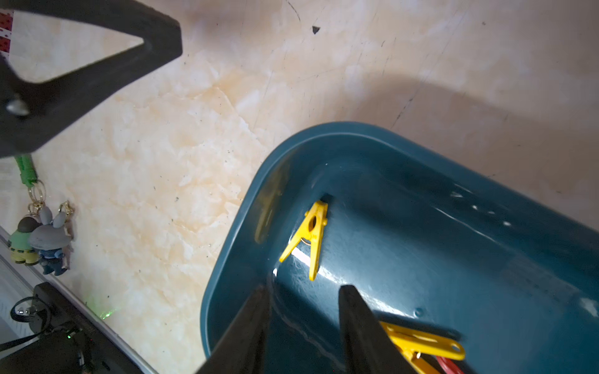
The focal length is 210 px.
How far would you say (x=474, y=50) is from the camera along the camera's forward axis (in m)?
0.13

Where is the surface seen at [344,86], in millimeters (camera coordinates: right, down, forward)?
(33, -67, 156)

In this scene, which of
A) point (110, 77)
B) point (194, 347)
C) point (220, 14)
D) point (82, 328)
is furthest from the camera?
point (82, 328)

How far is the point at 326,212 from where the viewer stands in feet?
0.53

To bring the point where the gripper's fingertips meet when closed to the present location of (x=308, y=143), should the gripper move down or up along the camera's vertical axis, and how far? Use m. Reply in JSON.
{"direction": "up", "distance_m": 0.069}

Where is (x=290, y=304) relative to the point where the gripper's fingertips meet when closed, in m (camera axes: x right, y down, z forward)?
(-0.008, 0.042, 0.078)

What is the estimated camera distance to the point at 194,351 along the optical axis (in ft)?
0.71

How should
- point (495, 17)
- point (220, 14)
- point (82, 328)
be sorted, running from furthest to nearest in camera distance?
point (82, 328), point (220, 14), point (495, 17)

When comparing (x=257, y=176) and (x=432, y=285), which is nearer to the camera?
(x=257, y=176)

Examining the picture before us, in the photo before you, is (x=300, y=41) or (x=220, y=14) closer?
(x=300, y=41)

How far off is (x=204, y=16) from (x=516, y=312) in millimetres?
313

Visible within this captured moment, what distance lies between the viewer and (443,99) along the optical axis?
0.14 metres

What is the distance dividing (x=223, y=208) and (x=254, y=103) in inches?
3.66

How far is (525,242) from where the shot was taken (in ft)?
0.40

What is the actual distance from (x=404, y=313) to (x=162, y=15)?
0.21m

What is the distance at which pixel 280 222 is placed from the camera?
16.4 cm

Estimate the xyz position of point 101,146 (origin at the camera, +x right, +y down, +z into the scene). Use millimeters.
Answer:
(-229, -41, 241)

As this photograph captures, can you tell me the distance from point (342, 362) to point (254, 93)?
0.21 metres

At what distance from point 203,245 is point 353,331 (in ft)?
0.56

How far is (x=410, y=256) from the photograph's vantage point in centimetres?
14.5

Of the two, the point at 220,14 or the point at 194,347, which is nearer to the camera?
the point at 220,14

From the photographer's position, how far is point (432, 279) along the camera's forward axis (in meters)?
0.14

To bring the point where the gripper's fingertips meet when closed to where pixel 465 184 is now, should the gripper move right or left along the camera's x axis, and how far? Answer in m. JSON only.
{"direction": "right", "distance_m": 0.066}

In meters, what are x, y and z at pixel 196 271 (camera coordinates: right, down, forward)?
(-0.103, 0.081, 0.208)

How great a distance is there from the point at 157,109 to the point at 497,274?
1.004 feet

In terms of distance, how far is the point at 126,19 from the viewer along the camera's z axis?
84mm

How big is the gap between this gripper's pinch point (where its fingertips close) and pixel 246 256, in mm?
58
